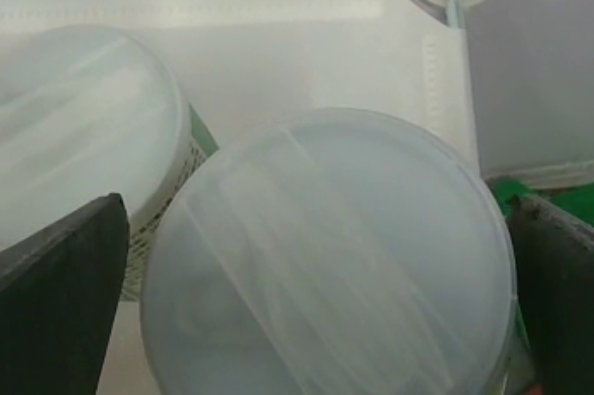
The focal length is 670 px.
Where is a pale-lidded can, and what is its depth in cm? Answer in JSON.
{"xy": [327, 294], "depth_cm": 12.6}
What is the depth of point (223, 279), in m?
0.131
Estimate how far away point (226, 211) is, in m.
0.137
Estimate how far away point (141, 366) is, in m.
0.209
